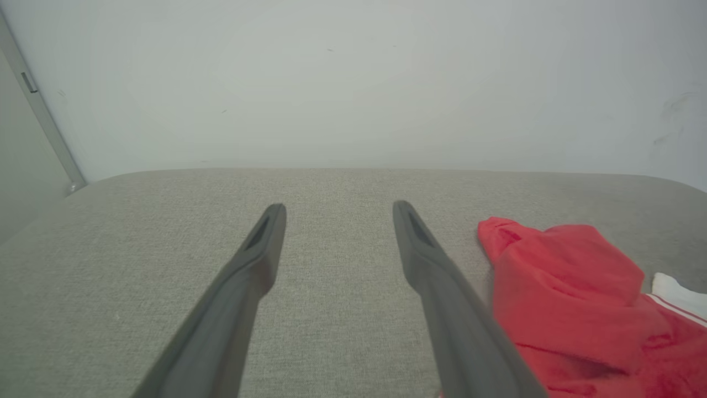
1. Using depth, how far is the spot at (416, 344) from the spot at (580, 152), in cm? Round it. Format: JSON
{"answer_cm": 72}
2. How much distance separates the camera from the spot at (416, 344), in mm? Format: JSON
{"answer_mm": 196}
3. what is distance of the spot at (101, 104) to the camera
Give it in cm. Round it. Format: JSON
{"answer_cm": 51}
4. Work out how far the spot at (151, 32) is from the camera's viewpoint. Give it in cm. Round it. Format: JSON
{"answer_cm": 45}
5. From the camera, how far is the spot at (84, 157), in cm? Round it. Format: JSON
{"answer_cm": 57}
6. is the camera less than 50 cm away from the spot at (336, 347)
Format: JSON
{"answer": true}
